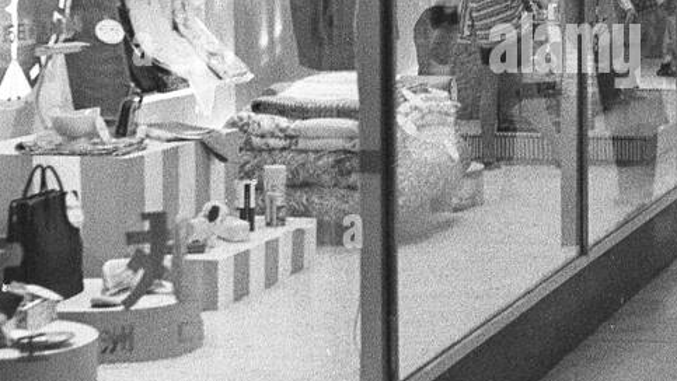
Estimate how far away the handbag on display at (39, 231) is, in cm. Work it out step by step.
Endpoints: (40, 164), (62, 298)
Real size ≈ 39.2 cm
Size in pixels = √((62 − 40)² + (298 − 164)²) = 136 px
Focal length ≈ 2340 px
Distance = focal length × real size / size in pixels = 2340 × 39.2 / 136 = 674.5 cm
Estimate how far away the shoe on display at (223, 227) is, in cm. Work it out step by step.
Endpoints: (188, 229), (252, 229)
Real size ≈ 19.6 cm
Size in pixels = 252 − 188 = 64 px
Distance = focal length × real size / size in pixels = 2340 × 19.6 / 64 = 716.6 cm
